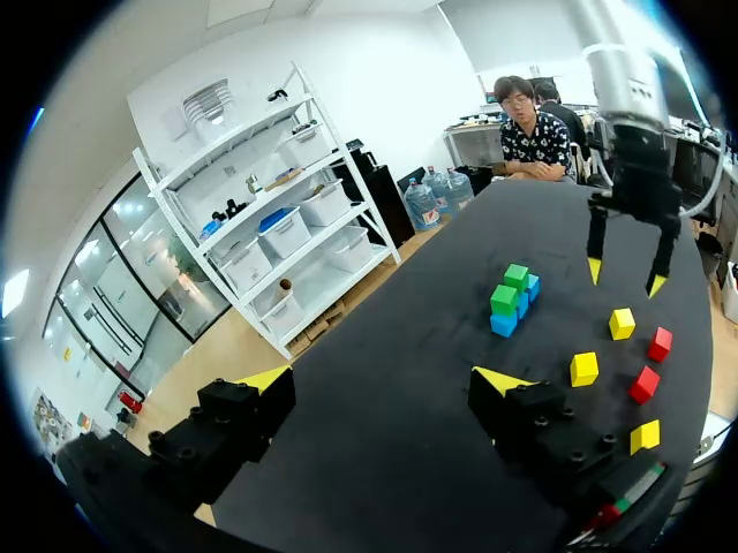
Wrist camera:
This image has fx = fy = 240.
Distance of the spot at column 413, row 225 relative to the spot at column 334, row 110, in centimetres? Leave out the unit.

127.7

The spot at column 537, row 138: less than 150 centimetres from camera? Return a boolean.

True

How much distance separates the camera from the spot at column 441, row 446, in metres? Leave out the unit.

0.232

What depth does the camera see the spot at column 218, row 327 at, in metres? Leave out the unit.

2.374

